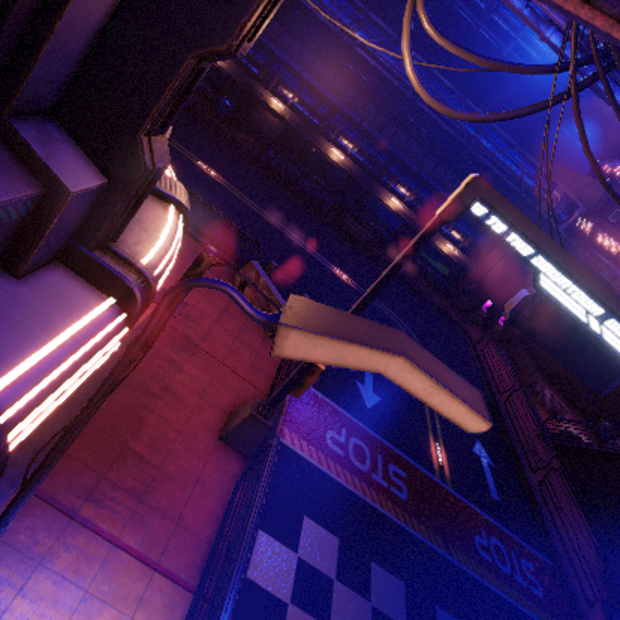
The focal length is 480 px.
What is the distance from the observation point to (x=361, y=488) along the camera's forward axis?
12.5 m

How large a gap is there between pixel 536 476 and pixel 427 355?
20061 millimetres

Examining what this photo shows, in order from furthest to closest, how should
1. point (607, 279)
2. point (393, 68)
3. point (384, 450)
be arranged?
point (607, 279), point (393, 68), point (384, 450)

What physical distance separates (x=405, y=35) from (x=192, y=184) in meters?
12.6

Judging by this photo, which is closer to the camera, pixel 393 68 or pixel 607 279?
pixel 393 68

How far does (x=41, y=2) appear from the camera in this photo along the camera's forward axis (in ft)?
8.47

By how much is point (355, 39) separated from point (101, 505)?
89.1 ft

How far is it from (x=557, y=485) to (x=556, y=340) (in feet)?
48.6

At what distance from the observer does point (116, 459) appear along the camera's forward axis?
28.5 feet

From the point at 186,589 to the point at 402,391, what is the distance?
11.4m

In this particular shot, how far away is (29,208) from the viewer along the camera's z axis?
3.05 metres

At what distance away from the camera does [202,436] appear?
10.2m

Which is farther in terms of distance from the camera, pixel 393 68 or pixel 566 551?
pixel 393 68

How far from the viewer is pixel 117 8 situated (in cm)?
293

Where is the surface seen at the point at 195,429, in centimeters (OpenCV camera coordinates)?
(-222, 228, 1021)

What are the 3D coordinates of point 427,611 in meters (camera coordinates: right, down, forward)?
(2.58, 6.32, 11.00)

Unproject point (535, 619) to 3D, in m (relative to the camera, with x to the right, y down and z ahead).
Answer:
(5.96, 7.95, 13.24)

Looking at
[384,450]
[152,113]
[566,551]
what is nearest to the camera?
[152,113]

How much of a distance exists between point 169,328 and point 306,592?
617 centimetres

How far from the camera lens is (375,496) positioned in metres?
12.6

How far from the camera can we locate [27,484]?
357 cm

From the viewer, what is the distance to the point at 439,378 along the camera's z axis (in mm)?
2756

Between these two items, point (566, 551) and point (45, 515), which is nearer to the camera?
point (45, 515)
